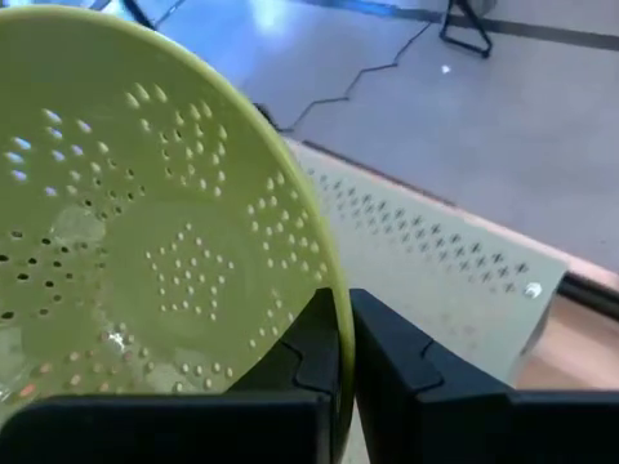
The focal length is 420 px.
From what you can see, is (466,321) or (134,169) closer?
(134,169)

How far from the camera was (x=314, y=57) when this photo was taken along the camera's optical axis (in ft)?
6.886

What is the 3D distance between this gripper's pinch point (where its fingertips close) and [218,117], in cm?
5.9

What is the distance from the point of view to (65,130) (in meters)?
0.122

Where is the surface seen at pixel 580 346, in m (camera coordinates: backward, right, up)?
(-0.372, 0.244, -0.103)

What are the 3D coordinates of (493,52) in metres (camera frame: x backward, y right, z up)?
(-1.687, 0.748, 0.732)

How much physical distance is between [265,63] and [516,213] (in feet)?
4.987

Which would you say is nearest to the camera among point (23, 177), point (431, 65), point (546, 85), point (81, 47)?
point (81, 47)

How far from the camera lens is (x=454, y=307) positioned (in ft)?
0.916

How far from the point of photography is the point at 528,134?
1459 mm

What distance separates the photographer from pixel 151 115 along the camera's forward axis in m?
0.116

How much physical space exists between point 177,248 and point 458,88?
5.774ft

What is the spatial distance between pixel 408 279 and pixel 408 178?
130.9 centimetres

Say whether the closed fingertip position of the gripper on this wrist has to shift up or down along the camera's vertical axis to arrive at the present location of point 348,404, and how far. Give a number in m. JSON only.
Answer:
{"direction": "down", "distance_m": 0.017}

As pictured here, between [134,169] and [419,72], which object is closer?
[134,169]

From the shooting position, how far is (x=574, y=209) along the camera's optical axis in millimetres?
1285

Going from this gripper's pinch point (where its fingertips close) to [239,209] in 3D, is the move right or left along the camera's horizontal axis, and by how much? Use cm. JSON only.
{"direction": "left", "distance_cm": 3.1}

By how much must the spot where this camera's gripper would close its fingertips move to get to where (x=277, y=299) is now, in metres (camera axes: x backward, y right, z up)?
(-0.018, -0.020, -0.002)

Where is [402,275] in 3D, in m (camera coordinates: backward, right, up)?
(-0.304, 0.068, -0.031)

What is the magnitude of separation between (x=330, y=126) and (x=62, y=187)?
1759 mm

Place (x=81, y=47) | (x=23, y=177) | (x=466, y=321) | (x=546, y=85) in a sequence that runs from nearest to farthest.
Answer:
(x=81, y=47) < (x=23, y=177) < (x=466, y=321) < (x=546, y=85)

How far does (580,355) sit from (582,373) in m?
0.016

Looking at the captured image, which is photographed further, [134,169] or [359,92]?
[359,92]

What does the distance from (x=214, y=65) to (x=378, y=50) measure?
0.981 m

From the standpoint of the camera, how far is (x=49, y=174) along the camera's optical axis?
0.427 ft

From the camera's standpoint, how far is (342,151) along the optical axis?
173.2 centimetres

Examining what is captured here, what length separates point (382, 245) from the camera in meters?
0.321
